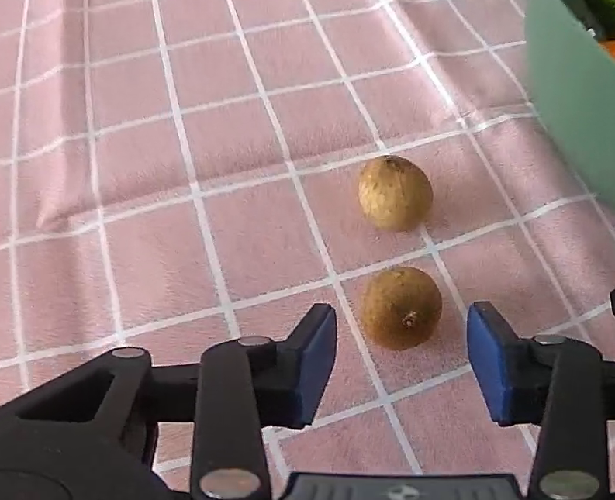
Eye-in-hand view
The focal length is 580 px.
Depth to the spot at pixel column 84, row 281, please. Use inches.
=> That's 7.9in.
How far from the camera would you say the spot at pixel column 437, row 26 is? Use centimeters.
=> Maybe 27.1cm.
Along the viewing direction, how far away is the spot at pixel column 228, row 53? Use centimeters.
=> I'd say 26.0cm.
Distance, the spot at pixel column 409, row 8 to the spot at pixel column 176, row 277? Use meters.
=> Best guess: 0.182m.
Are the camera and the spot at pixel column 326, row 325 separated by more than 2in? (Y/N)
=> Y
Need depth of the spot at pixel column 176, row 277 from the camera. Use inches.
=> Approximately 8.0in.
